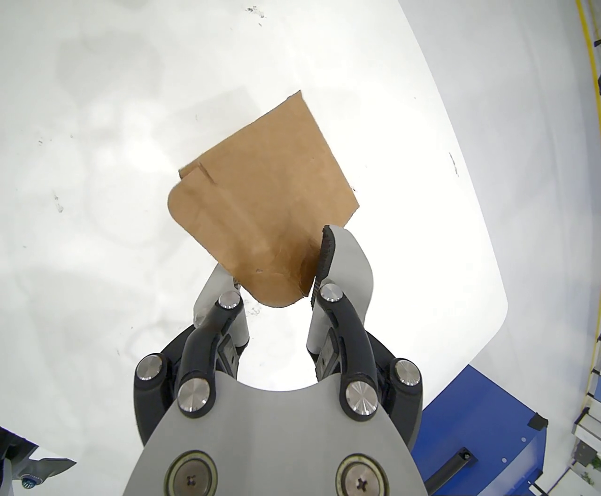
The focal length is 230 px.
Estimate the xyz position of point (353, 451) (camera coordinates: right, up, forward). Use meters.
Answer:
(0.017, -0.047, 0.049)

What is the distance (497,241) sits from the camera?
1.38 m

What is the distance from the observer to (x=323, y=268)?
0.301 feet

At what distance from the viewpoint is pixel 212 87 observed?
18.2 cm

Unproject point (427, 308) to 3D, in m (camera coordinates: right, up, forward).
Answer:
(0.218, -0.097, 0.324)

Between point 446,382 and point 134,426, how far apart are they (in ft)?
1.63

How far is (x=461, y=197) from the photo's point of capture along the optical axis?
0.28 meters

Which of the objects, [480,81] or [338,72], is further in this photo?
[480,81]

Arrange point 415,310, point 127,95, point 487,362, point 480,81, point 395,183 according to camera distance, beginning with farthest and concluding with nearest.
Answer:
point 487,362, point 480,81, point 415,310, point 395,183, point 127,95

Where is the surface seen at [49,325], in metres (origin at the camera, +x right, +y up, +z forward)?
(-0.207, -0.073, 0.196)

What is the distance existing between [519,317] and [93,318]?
2732 millimetres

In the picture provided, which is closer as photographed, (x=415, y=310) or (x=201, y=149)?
(x=201, y=149)

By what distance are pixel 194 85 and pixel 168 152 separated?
2.31 inches

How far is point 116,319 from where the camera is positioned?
0.692ft

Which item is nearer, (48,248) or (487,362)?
(48,248)

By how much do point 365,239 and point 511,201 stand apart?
5.837 feet

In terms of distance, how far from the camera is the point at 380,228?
264 mm

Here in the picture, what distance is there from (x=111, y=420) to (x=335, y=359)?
0.30 meters

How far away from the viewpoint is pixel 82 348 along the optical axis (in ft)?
0.69

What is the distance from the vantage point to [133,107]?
172 millimetres

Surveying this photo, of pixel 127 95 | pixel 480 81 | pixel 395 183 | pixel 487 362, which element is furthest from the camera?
pixel 487 362

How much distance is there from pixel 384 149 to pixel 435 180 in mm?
89

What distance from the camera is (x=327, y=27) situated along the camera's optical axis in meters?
0.19
